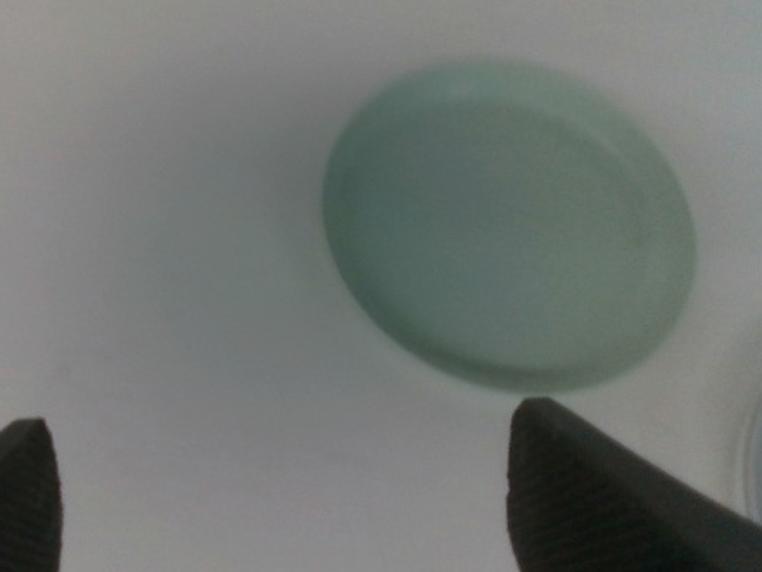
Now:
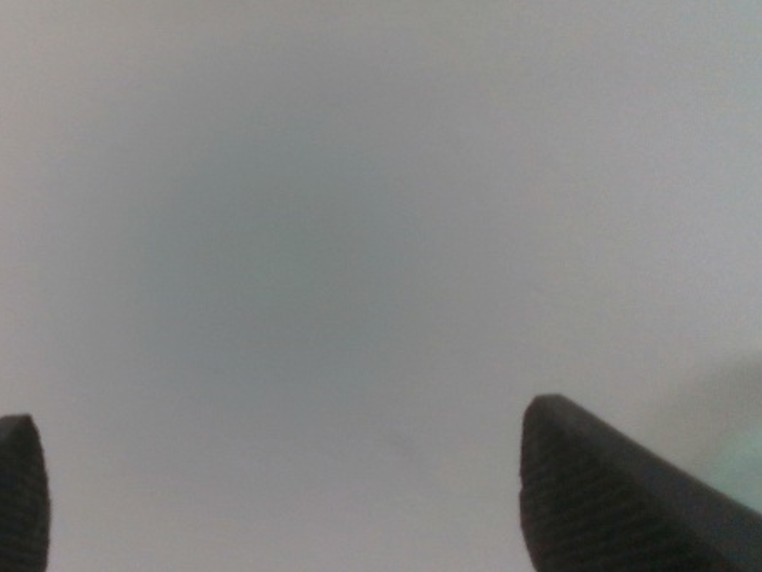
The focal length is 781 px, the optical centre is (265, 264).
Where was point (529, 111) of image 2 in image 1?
[678, 59]
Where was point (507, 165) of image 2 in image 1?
[654, 97]
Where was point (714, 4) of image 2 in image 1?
out of view
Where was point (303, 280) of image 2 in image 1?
[461, 152]
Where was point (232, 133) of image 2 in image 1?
[412, 33]
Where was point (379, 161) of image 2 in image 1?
[539, 74]
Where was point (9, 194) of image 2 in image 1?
[219, 46]
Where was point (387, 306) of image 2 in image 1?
[535, 185]
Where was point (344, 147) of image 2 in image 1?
[509, 59]
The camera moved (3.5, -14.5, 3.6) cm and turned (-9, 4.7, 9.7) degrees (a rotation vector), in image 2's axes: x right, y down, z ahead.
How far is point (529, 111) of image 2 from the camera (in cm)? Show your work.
Same point in image 1: (678, 59)
Lens distortion: small
With the camera's turn undone = (678, 59) rotated by (9, -4.7, -9.7) degrees = (571, -132)
Shift in y = -132 - 111 = -243 px
Pixels from centre = -132 - 264 = -396 px
Depth = (focal length * move down - pixels from centre * move ahead) / shift = (781 * (-14.5) - (-396) * 3.6) / (-243) = (-11324.5 - (-1425.6)) / (-243) = -9898.9 / (-243) = 40.7 cm
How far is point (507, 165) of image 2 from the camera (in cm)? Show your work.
Same point in image 1: (654, 97)
Lens distortion: small
With the camera's turn undone = (654, 97) rotated by (9, -4.7, -9.7) degrees = (551, -88)
Shift in y = -88 - 165 = -253 px
Pixels from centre = -88 - 264 = -352 px
Depth = (focal length * move down - pixels from centre * move ahead) / shift = (781 * (-14.5) - (-352) * 3.6) / (-253) = (-11324.5 - (-1267.2)) / (-253) = -10057.3 / (-253) = 39.8 cm
